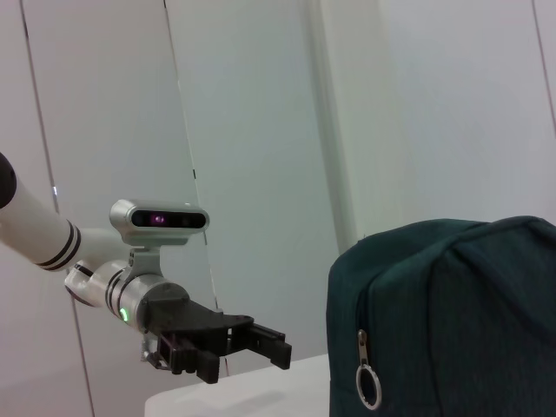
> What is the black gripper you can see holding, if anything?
Nothing, it's empty
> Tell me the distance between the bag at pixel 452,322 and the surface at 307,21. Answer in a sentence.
That's roughly 3.7 ft.
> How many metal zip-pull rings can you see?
I can see one metal zip-pull ring.
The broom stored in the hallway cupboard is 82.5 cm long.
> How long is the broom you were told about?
82.5 cm
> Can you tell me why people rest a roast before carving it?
Resting lets the juices settle, so the meat stays moist when it's cut.
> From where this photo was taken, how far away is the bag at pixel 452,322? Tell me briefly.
1.0 ft, roughly.
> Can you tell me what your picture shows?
A white robot arm with a camera and an open black gripper reaches over a white surface, with a dark teal zipped bag on the right and pale panels behind.
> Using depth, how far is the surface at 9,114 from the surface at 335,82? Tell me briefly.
Straight line: 2.7 ft.
